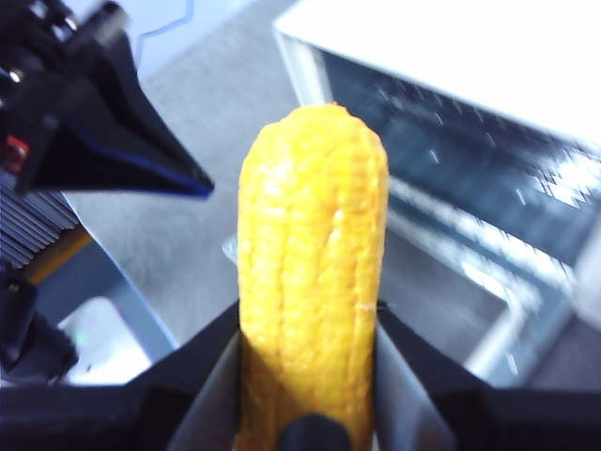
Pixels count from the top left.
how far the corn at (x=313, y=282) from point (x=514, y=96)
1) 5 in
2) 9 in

2

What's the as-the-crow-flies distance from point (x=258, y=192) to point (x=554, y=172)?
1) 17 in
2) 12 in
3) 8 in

1

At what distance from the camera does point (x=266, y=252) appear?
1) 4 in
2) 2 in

1

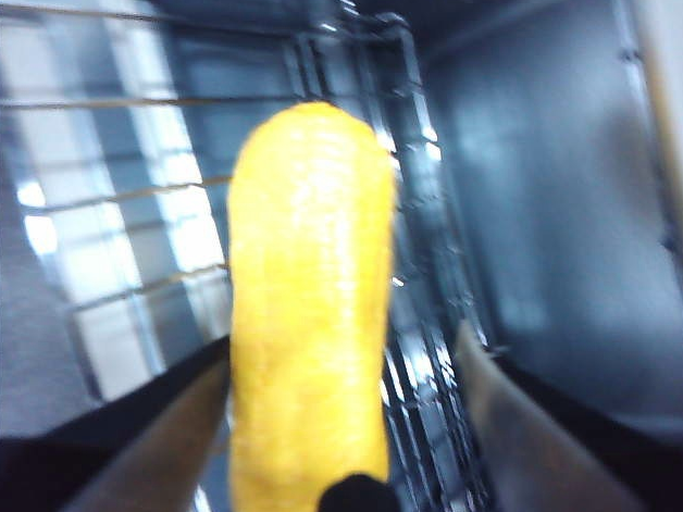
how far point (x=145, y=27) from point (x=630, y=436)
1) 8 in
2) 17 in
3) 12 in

1

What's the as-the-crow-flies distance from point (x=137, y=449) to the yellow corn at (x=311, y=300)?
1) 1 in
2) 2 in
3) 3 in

2

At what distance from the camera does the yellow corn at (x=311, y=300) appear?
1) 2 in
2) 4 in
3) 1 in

2

